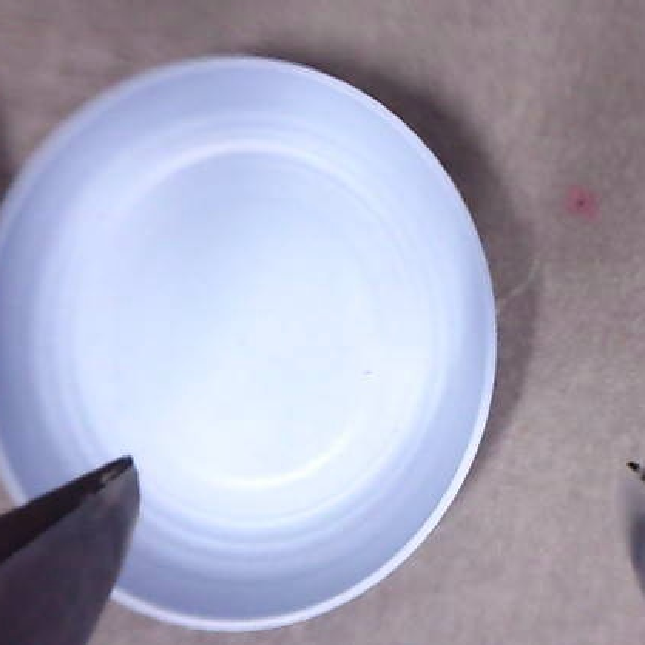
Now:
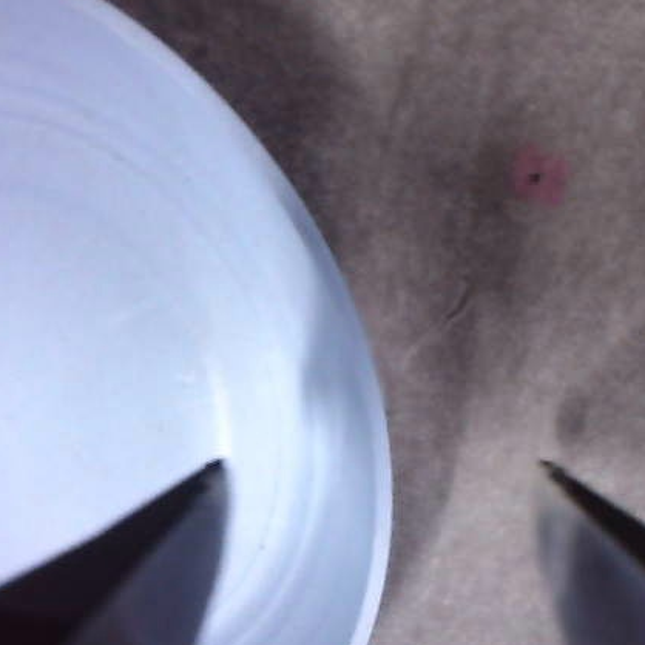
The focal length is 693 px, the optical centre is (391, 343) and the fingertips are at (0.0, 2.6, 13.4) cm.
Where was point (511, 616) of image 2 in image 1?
[557, 480]
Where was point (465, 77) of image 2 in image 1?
[543, 150]
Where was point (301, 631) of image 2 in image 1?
[415, 486]
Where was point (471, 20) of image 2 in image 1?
[548, 122]
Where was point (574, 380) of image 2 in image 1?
[600, 318]
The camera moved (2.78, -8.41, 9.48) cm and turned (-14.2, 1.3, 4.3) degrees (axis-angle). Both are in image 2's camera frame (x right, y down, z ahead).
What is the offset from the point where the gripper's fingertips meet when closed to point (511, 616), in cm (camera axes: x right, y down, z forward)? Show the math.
In image 1: (557, 480)
Lens distortion: small
Corrected for the turn = (557, 480) rotated by (14.2, -1.3, -4.3) degrees = (541, 294)
Shift in y = 294 - 616 = -322 px
Pixels from centre = 294 - 343 = -49 px
Depth = (focal length * move down - pixels from centre * move ahead) / shift = (693 * (-8.41) - (-49) * 9.48) / (-322) = (-5828.13 - (-464.52)) / (-322) = -5363.61 / (-322) = 16.7 cm
Right of the camera = (x - centre x) * depth / focal length = (511 - 391) * 16.7 / 693 = 2.9 cm
Down from the camera = (y - centre y) * depth / focal length = (616 - 343) * 16.7 / 693 = 6.6 cm
Offset = (right, down, depth) - fingertips = (2.9, 6.6, 16.7) - (0.0, 2.6, 13.4) = (2.9, 4.0, 3.3) cm
Between the fingers? no
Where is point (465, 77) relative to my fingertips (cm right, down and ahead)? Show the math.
In image 1: (543, 150)
Lens distortion: small
Corrected for the turn = (543, 150) rotated by (14.2, -1.3, -4.3) degrees = (519, -64)
Shift in y = -64 - 77 = -141 px
Pixels from centre = -64 - 343 = -407 px
Depth = (focal length * move down - pixels from centre * move ahead) / shift = (693 * (-8.41) - (-407) * 9.48) / (-141) = (-5828.13 - (-3858.36)) / (-141) = -1969.77 / (-141) = 14.0 cm
Right of the camera = (x - centre x) * depth / focal length = (465 - 391) * 14.0 / 693 = 1.5 cm
Down from the camera = (y - centre y) * depth / focal length = (77 - 343) * 14.0 / 693 = -5.4 cm
Offset = (right, down, depth) - fingertips = (1.5, -5.4, 14.0) - (0.0, 2.6, 13.4) = (1.5, -8.0, 0.6) cm
Between the fingers? no
